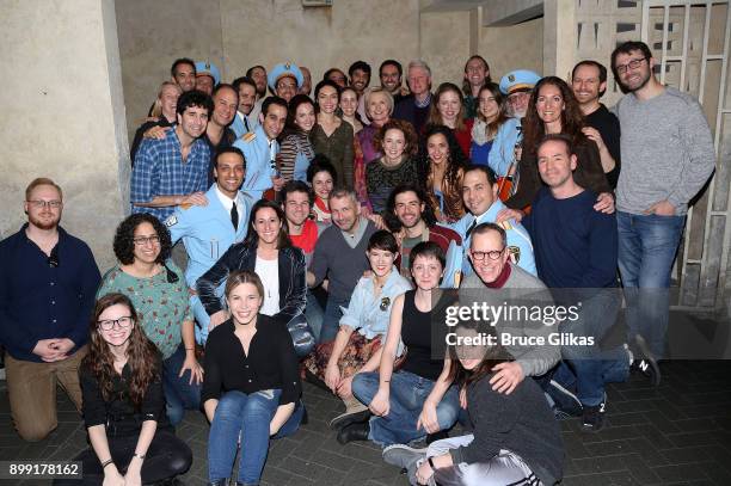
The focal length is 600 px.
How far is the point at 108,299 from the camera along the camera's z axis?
163 inches

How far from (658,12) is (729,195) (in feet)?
7.19

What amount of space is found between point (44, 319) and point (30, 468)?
1206 mm

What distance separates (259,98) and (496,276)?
21.6 ft

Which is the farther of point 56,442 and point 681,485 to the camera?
point 56,442

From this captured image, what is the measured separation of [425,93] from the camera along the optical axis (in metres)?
7.92

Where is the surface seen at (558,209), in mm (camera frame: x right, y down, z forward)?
(1536, -266, 4809)

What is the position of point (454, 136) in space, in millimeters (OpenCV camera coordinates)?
(965, -1152, 6547)

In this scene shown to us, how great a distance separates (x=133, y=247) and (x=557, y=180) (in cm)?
341

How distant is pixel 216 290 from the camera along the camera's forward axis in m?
5.32

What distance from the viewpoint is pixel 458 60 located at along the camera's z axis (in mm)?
12977

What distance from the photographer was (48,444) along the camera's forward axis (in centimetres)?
491

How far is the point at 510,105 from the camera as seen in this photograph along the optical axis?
6.45 metres

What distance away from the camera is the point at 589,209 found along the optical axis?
4750 millimetres

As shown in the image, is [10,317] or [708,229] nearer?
[10,317]

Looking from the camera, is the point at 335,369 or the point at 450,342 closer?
the point at 450,342

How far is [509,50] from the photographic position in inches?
484

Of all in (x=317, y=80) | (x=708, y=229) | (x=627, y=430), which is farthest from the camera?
(x=317, y=80)

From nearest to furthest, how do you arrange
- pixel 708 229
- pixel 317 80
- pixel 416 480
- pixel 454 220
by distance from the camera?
pixel 416 480 → pixel 454 220 → pixel 708 229 → pixel 317 80

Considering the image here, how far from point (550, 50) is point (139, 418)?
585 centimetres

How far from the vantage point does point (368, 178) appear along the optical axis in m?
6.37

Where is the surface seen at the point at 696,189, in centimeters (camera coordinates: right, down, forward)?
(301, -49, 548)

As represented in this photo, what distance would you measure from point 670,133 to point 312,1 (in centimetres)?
917
